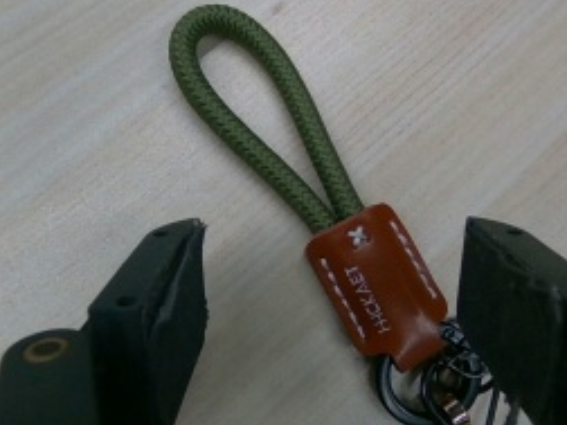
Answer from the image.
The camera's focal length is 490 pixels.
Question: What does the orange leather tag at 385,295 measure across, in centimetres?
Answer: 2.4 cm.

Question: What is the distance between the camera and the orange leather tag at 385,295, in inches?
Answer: 4.6 in.

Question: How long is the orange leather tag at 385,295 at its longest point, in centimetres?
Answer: 3.9 cm.

